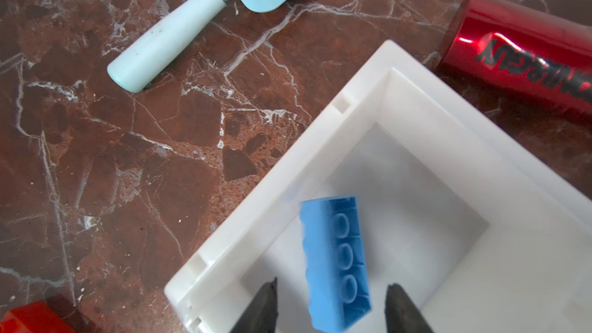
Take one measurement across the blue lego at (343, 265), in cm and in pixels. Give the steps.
Physical span ≈ 3.2 cm
Edges: (306, 269), (365, 263)
Span in the image = √((365 − 306)² + (269 − 263)²) = 59 px
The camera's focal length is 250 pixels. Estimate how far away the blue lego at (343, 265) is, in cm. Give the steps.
Depth = focal length × physical span / span in the image = 250 × 3.2 / 59 = 13.6 cm
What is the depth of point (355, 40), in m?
0.198
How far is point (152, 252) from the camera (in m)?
0.188
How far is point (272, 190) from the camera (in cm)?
10.7
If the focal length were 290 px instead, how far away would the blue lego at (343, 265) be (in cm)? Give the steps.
Depth = focal length × physical span / span in the image = 290 × 3.2 / 59 = 15.7 cm
